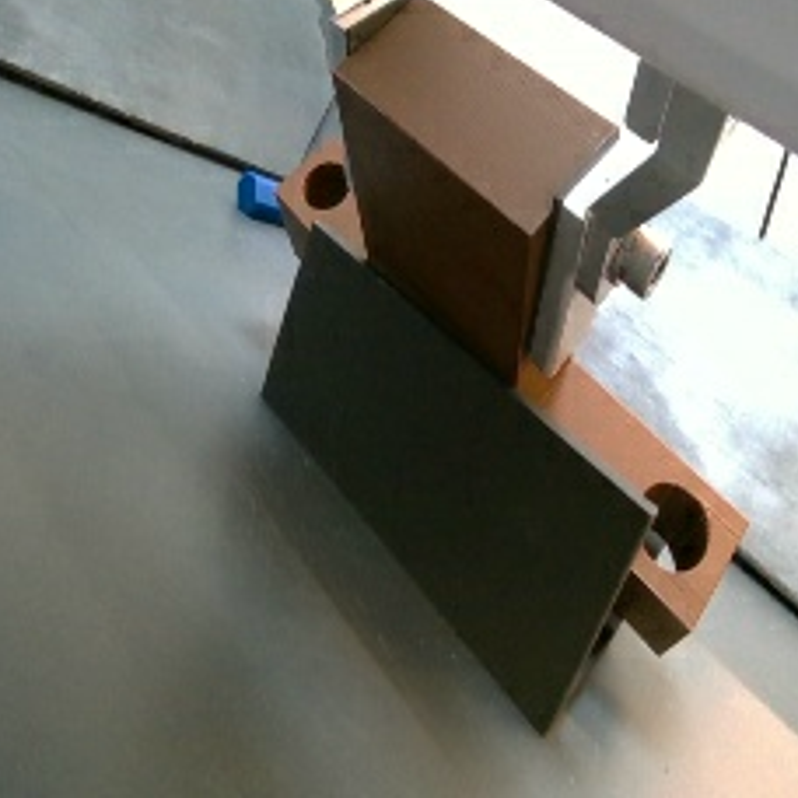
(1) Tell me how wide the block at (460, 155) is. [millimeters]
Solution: 59 mm
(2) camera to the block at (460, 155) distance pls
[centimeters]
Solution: 11.5 cm
